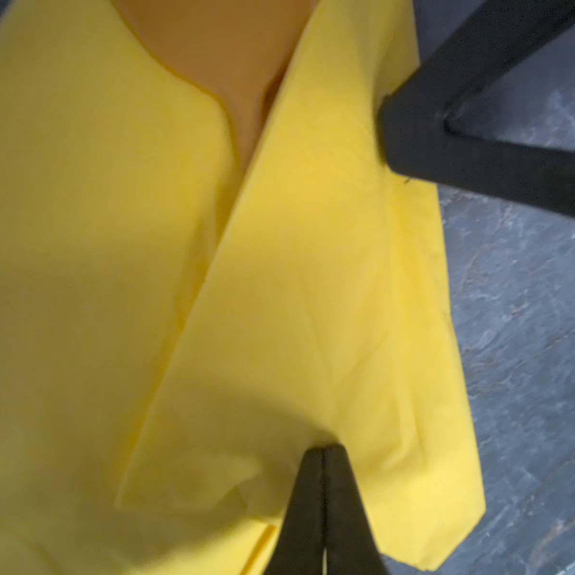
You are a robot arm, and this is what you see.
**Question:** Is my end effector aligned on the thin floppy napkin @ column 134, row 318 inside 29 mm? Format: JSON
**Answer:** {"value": false}

